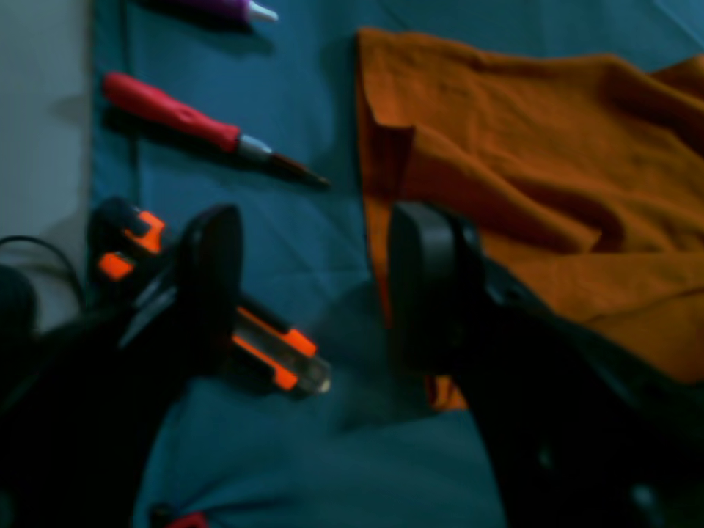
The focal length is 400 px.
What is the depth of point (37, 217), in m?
0.226
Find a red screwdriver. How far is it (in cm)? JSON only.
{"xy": [133, 96], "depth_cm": 22.6}
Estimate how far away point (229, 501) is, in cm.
21.6
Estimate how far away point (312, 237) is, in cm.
24.6
